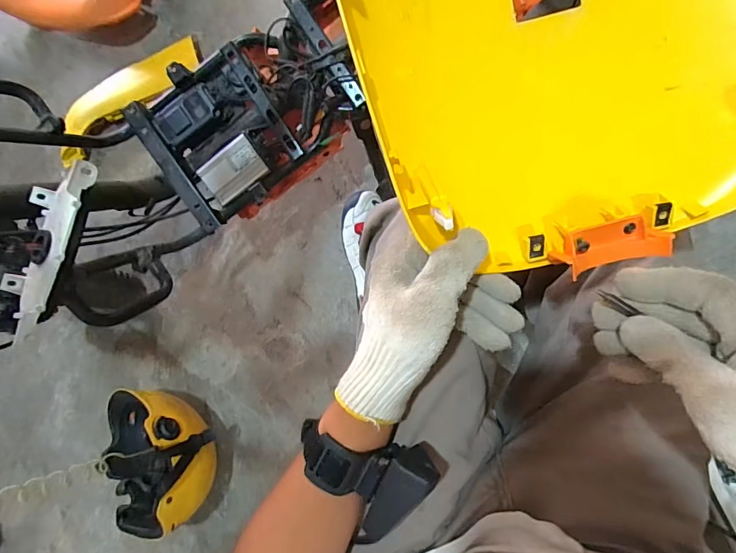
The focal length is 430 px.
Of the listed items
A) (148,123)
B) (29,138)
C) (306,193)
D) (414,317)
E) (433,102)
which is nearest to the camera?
(414,317)

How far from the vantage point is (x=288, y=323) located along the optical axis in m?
0.865

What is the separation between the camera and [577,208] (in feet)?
1.097

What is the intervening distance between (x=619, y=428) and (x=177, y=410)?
0.681 meters

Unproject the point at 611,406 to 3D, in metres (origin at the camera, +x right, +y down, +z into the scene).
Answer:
(0.214, 0.114, 0.378)

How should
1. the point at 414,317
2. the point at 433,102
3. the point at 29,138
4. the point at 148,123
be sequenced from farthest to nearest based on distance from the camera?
the point at 148,123
the point at 29,138
the point at 433,102
the point at 414,317

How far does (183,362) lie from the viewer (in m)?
0.890

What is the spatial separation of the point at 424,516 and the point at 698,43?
0.409 m

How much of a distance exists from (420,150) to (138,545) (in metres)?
0.948

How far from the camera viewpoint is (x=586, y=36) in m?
0.318

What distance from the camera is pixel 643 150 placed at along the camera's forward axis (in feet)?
1.070

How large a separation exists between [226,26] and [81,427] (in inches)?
36.77

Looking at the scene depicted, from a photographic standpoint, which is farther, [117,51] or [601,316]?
[117,51]

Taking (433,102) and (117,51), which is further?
(117,51)

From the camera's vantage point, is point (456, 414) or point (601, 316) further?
point (456, 414)

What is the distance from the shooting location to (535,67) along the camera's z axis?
1.056 ft

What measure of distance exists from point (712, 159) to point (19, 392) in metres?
1.223

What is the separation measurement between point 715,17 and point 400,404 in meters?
0.348

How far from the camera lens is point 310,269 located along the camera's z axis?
34.21 inches

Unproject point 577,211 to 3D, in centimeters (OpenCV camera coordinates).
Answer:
(16.3, -5.1, 33.4)

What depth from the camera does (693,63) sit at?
307 mm

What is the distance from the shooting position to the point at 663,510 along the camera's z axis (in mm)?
353

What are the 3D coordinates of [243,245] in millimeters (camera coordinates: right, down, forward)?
(-259, -65, 889)
